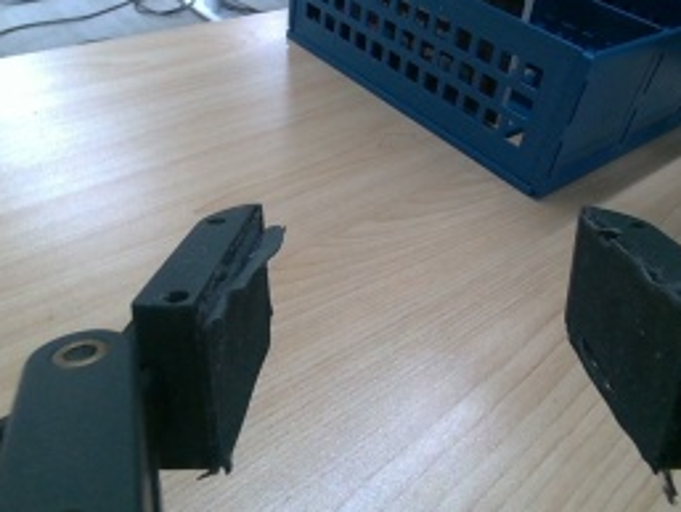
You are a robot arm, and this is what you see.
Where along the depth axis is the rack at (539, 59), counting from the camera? It's roughly 291 millimeters from the lens.
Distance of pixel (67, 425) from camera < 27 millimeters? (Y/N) N
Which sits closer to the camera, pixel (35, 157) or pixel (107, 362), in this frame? pixel (107, 362)
